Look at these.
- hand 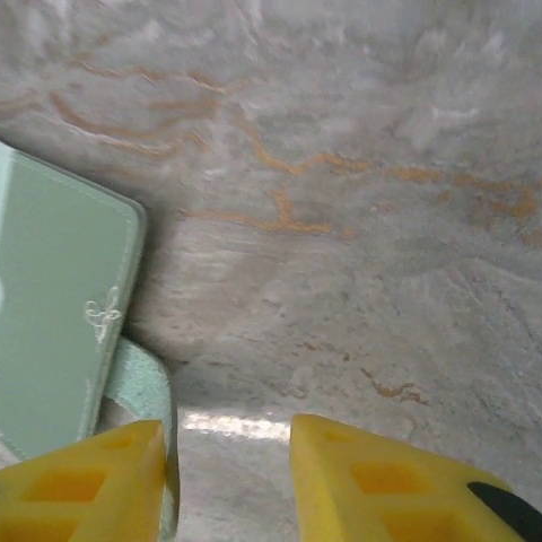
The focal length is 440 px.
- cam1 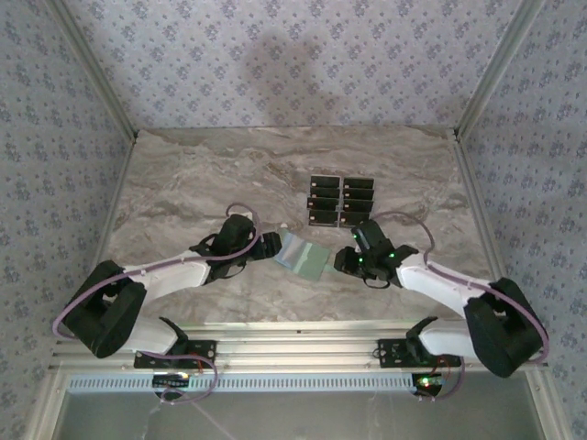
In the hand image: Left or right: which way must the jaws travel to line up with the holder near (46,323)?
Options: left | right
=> left
